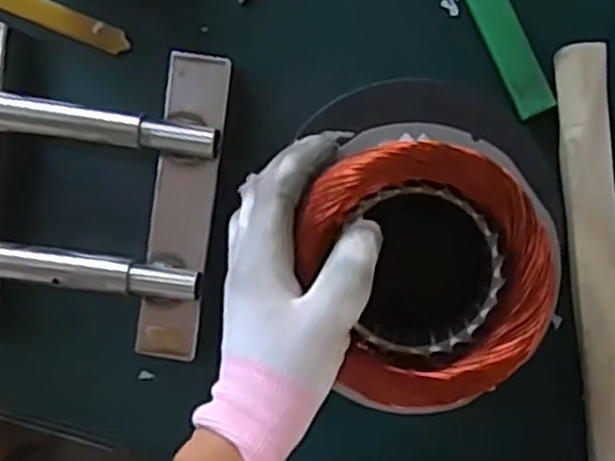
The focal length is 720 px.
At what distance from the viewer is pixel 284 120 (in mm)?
495

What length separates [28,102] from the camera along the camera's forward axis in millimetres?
481

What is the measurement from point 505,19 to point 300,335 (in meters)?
0.269

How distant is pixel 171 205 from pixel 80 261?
7.0 cm

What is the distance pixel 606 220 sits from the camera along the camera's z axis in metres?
0.435

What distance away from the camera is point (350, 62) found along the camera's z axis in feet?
1.622

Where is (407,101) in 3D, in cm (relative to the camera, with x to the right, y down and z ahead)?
(7.0, -8.7, 49.0)

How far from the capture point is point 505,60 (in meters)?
0.469

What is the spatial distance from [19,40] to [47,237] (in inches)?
5.12

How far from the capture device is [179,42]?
514 mm

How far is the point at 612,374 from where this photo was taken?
0.434 meters

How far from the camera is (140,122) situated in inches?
18.65

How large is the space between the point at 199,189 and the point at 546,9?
0.836 feet

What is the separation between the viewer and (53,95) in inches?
20.71

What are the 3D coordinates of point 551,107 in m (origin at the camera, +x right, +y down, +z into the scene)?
(0.162, -0.082, 0.462)

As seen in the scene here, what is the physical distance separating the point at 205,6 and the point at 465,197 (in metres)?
0.244

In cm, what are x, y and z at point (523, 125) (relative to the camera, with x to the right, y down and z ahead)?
(14.5, -7.1, 46.7)
